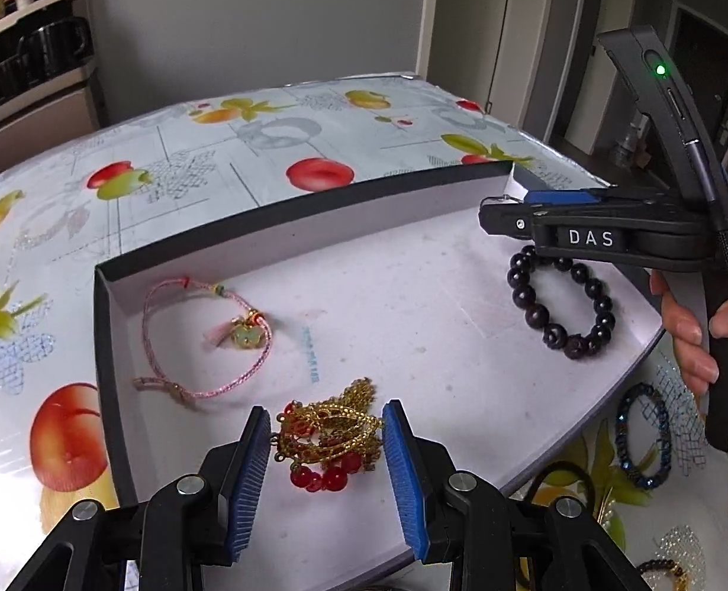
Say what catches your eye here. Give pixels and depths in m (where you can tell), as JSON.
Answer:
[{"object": "shallow box", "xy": [269, 219], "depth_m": 0.187}, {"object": "dark bead bracelet", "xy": [562, 302]}, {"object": "pink cord bracelet", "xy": [204, 337]}, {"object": "blue bead bracelet", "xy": [642, 438]}]

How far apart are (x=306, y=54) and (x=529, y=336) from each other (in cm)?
139.0

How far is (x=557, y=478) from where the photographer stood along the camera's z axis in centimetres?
13.8

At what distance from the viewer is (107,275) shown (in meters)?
0.15

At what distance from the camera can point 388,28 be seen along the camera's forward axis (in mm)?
1224

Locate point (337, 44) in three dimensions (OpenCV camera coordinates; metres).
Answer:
(-0.078, -0.992, 1.188)

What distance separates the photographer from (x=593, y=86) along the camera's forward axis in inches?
88.04

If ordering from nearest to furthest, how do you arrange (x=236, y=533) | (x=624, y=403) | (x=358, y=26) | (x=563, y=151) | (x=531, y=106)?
(x=236, y=533), (x=624, y=403), (x=358, y=26), (x=531, y=106), (x=563, y=151)

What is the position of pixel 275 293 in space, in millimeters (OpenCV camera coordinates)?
(-47, -2, 192)

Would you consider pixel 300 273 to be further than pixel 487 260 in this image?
No

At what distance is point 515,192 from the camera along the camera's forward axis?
0.27m

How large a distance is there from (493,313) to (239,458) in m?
0.16

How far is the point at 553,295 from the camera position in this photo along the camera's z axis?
0.704 ft

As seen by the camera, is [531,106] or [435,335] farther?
[531,106]

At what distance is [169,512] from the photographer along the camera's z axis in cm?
5.9

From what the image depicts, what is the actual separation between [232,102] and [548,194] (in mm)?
406

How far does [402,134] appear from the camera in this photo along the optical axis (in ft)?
1.20

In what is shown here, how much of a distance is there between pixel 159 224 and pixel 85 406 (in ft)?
0.47
